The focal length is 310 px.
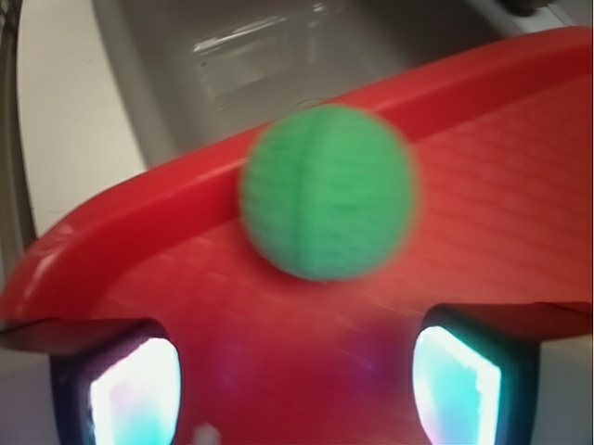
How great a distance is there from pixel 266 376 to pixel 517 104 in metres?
0.131

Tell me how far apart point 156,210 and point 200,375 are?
0.154ft

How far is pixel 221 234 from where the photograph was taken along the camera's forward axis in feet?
0.310

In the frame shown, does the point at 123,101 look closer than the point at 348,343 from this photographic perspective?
No

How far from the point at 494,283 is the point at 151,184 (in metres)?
0.103

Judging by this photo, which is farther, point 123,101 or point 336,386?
point 123,101

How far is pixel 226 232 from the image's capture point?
94mm

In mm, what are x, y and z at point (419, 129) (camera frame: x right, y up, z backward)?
(46, 33, -101)

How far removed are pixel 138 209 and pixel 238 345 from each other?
0.046 metres

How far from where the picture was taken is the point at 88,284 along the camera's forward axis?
8.7 centimetres

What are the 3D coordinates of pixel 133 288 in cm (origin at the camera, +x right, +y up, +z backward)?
(-4.5, -1.9, -9.1)

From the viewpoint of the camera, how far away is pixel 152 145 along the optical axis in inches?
5.02

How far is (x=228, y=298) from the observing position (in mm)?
88

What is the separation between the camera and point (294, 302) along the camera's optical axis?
3.43 inches

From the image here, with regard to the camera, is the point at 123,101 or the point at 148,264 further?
the point at 123,101

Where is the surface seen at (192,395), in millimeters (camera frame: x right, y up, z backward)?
(-24, -46, -81)

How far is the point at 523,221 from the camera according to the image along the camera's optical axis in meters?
0.094

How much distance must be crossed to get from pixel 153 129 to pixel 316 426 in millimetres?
126

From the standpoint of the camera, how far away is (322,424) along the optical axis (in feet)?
0.254

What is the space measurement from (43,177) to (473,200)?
6.49 inches

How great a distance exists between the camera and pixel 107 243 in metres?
0.084
